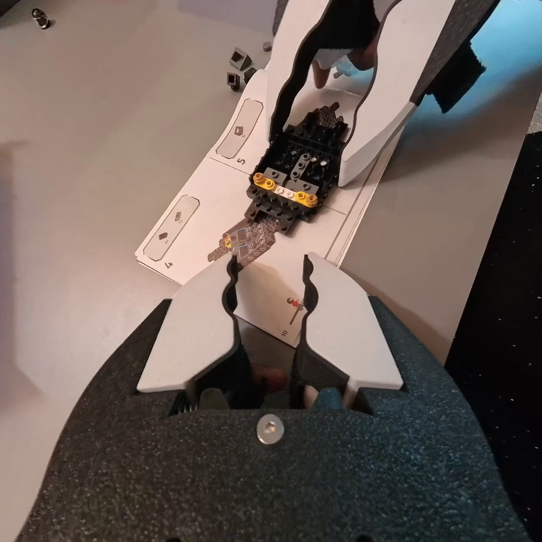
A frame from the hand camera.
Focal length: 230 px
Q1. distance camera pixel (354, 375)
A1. 6.4 cm

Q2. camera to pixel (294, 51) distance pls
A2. 13.4 cm

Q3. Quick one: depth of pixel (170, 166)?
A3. 18.2 cm

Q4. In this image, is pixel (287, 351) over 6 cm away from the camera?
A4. yes

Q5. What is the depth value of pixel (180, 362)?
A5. 6.9 cm

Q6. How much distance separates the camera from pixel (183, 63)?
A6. 21.4 cm

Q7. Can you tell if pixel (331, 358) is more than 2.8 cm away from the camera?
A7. yes

